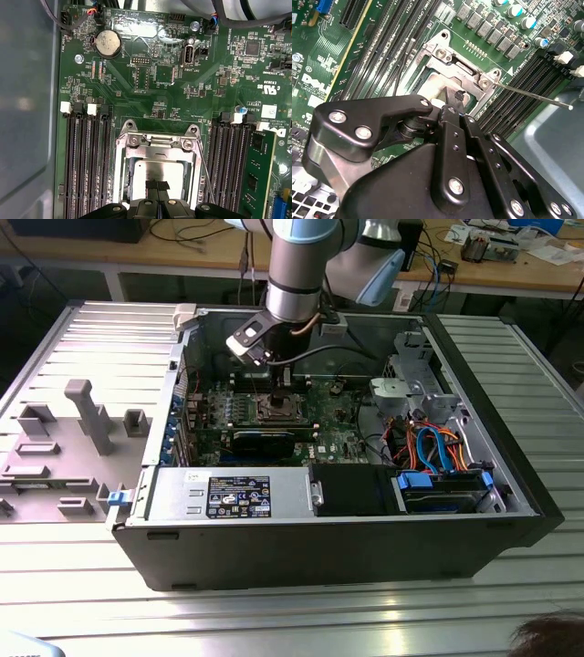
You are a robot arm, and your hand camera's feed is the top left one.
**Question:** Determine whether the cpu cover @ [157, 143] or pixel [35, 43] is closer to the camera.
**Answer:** Pretty sure it's pixel [35, 43].

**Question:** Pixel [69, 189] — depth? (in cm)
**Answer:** The camera is 16.6 centimetres from pixel [69, 189].

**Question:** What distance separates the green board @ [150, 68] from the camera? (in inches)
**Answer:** Its depth is about 6.4 inches.

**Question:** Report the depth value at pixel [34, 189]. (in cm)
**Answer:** 13.8 centimetres from the camera.

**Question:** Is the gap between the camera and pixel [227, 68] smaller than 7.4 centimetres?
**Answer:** no

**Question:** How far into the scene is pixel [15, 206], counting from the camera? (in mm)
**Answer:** 117 millimetres or so.

